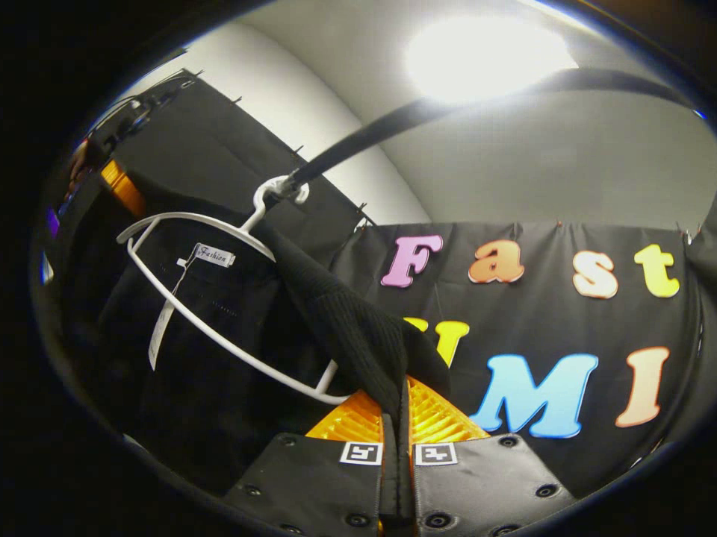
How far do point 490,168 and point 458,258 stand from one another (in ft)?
5.38

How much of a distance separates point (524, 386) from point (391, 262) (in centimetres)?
86.6

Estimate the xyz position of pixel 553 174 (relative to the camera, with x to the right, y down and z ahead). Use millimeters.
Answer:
(1756, -1034, 1519)

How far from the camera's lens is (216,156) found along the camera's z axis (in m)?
0.96

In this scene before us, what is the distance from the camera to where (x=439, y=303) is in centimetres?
85.9

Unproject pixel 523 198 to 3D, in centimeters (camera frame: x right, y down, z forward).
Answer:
(171.1, -87.1, 200.5)

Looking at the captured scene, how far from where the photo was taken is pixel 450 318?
2.574 ft

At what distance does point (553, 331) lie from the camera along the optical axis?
515 millimetres

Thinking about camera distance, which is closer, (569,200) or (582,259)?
(582,259)

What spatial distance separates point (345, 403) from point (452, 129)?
230.3 centimetres

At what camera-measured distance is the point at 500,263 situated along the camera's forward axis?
2.650ft

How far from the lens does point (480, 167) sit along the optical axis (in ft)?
6.37

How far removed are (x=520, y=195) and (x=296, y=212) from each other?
7.225 feet

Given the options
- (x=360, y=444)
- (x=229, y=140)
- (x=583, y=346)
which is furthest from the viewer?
(x=229, y=140)

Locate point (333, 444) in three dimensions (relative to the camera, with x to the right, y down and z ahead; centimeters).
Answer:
(-1.3, 6.9, 6.3)

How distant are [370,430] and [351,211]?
1.52 metres

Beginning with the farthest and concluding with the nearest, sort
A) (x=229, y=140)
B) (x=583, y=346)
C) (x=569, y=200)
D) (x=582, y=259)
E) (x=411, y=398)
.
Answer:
(x=569, y=200) > (x=229, y=140) > (x=582, y=259) > (x=583, y=346) > (x=411, y=398)

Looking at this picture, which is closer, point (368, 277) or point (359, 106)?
point (368, 277)

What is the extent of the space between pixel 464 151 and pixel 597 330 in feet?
6.83

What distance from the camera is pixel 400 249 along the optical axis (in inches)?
47.11

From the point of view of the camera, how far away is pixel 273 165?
4.060 feet

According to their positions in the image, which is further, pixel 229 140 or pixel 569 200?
pixel 569 200

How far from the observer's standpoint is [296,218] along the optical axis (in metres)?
1.33
